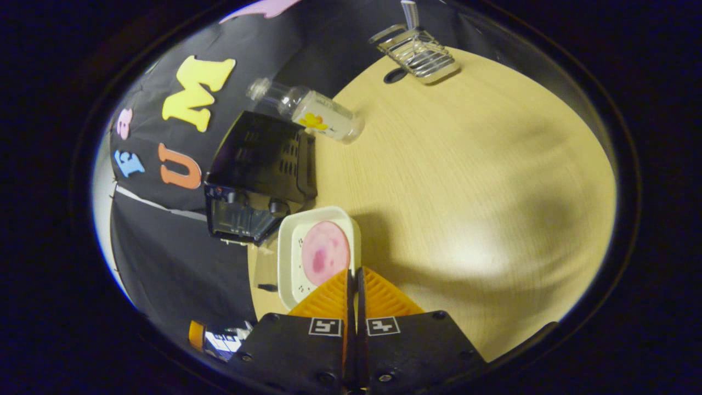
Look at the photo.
<question>Between the food near (325, 253) and the oven near (258, 175), how much farther out is the latter? Answer in a sentence.</question>
<answer>Depth-wise, the oven near (258, 175) exceeds the food near (325, 253) by 7.2 cm.</answer>
<question>What's the z-distance of pixel (285, 278) from the camera? Answer in a sentence.</question>
<answer>From where the picture was taken, pixel (285, 278) is about 20.1 cm away.</answer>
<question>Is pixel (287, 171) or is pixel (321, 100) the farther one from the camera? Answer in a sentence.</question>
<answer>Given pixel (287, 171) and pixel (321, 100), the farther one from the lens is pixel (287, 171).</answer>
